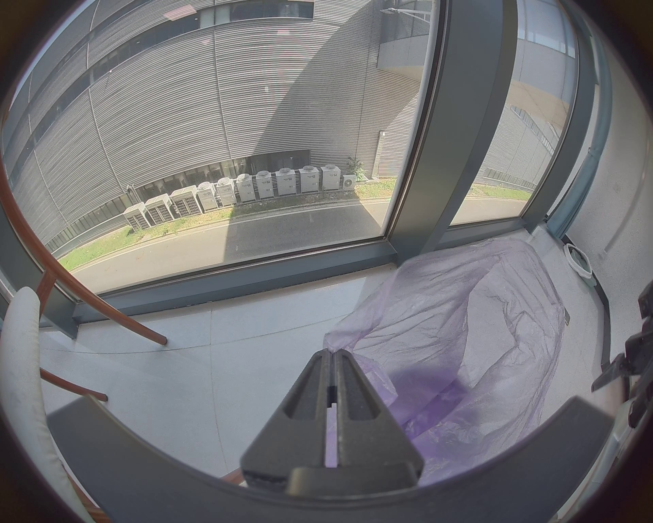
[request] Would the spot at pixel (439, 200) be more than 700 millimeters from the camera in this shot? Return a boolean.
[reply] false
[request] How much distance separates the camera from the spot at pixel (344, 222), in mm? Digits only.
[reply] 547
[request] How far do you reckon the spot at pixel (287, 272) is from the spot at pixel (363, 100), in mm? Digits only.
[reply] 484
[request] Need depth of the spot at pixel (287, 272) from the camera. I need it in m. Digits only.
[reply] 0.516
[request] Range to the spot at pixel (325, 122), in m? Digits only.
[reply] 0.320
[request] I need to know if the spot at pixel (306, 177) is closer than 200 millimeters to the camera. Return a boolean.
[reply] false
